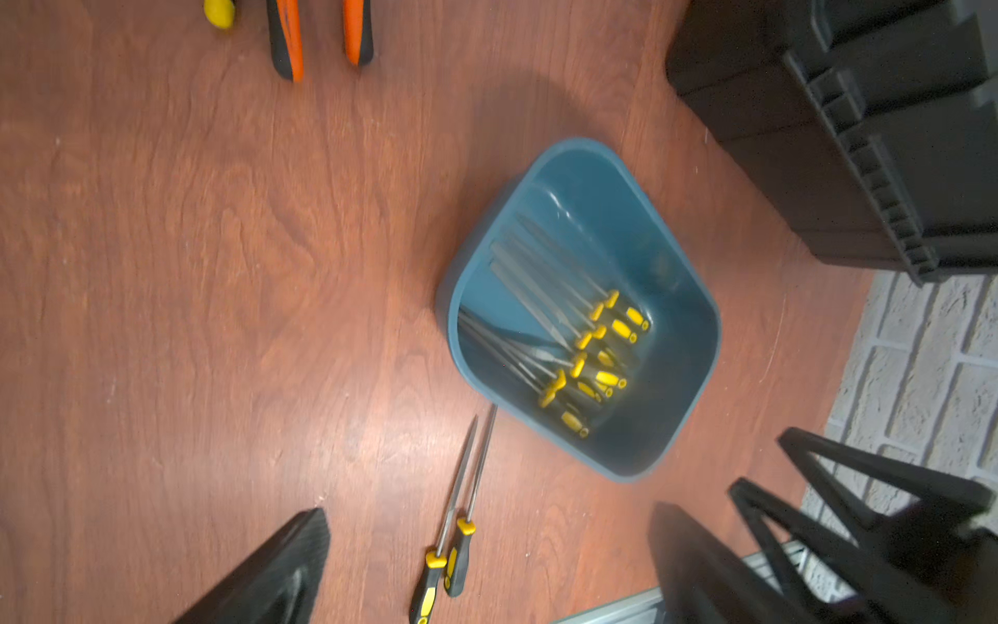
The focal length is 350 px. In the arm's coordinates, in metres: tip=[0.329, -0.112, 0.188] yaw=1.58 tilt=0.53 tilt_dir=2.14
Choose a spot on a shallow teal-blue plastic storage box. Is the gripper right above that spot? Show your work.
Shallow teal-blue plastic storage box: at (577, 191)
Going straight down, the gripper lands at: (382, 347)
Gap right in the picture: about 0.144 m
Gap up in the picture: about 0.104 m
Picture right, in the arm's axes = (cos(yaw), sin(yaw)) = (cos(1.58), sin(1.58)) = (-0.009, 1.000)
Picture up, in the arm's axes = (-sin(yaw), cos(yaw)) = (-1.000, -0.009)
Move = gap right * picture right + gap up * picture up = 0.144 * (-0.009, 1.000) + 0.104 * (-1.000, -0.009) = (-0.105, 0.143) m
Target = tip + move = (0.329, -0.112) + (-0.105, 0.143) = (0.224, 0.031) m
Length of the move = sqrt((-0.105)^2 + 0.143^2) = 0.177 m
Lined up (within 0.02 m)? 0.177 >= 0.02, so no
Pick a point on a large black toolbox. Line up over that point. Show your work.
Large black toolbox: at (843, 96)
Going straight down, the gripper lands at: (382, 347)
Gap right in the picture: about 0.298 m
Gap up in the picture: about 0.160 m
Picture right, in the arm's axes = (cos(yaw), sin(yaw)) = (cos(1.58), sin(1.58)) = (-0.009, 1.000)
Picture up, in the arm's axes = (-sin(yaw), cos(yaw)) = (-1.000, -0.009)
Move = gap right * picture right + gap up * picture up = 0.298 * (-0.009, 1.000) + 0.160 * (-1.000, -0.009) = (-0.163, 0.297) m
Target = tip + move = (0.329, -0.112) + (-0.163, 0.297) = (0.166, 0.185) m
Length of the move = sqrt((-0.163)^2 + 0.297^2) = 0.339 m
Lined up before the move (within 0.02 m)? 0.339 >= 0.02, so no
